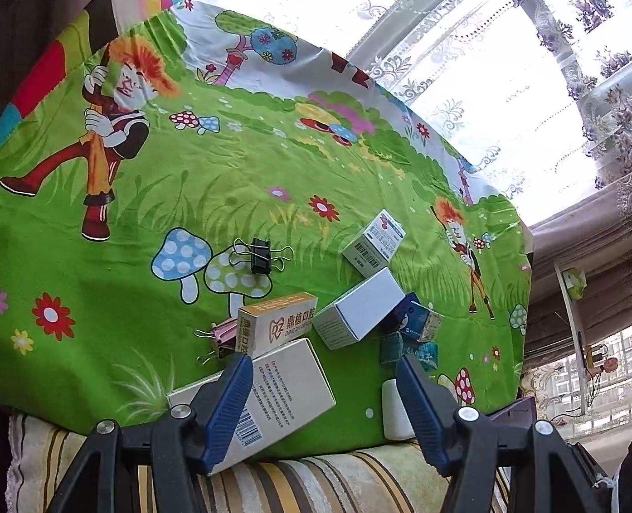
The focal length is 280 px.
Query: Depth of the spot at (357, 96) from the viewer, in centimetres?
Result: 50 cm.
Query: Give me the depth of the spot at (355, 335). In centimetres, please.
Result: 21 cm.
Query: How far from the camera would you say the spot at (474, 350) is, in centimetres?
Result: 37 cm.
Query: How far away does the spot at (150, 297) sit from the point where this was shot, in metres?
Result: 0.18 m.
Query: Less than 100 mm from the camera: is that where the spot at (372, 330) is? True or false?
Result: False.
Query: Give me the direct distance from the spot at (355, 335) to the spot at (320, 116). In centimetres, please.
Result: 38 cm.
